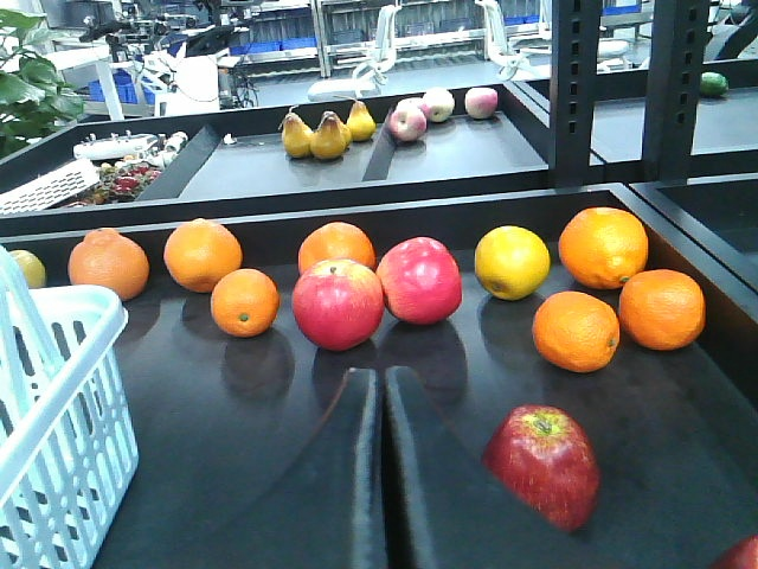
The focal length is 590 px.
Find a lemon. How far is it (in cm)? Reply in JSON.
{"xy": [512, 257], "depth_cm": 63.2}
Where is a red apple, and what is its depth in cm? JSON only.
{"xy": [338, 299], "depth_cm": 57.4}
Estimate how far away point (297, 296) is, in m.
0.598
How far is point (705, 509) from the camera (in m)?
0.399
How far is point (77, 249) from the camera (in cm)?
74.2
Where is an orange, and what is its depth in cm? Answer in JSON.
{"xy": [661, 301], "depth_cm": 52.6}
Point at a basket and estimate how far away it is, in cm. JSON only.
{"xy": [66, 435], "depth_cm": 35.9}
